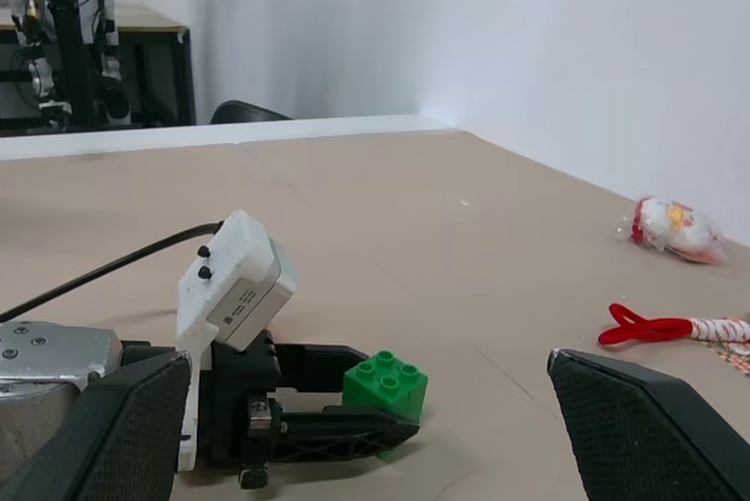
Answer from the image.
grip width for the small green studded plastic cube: 4 centimeters
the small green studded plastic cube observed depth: 25 centimeters
